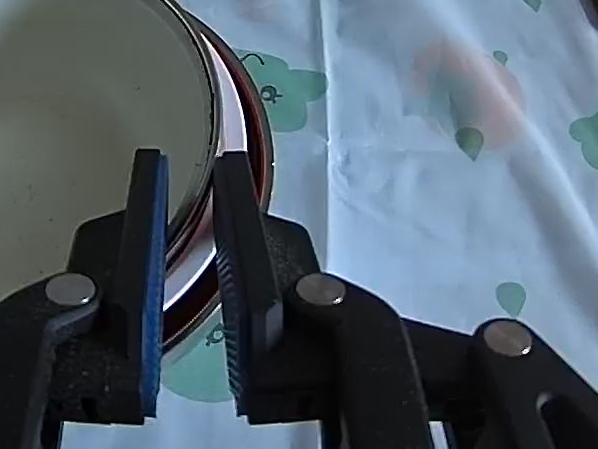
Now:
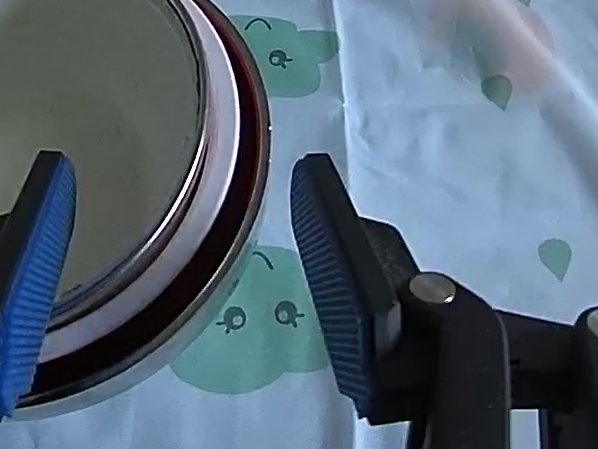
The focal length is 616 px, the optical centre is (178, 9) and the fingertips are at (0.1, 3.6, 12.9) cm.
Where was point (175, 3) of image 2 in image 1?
[190, 28]
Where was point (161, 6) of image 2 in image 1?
[176, 30]
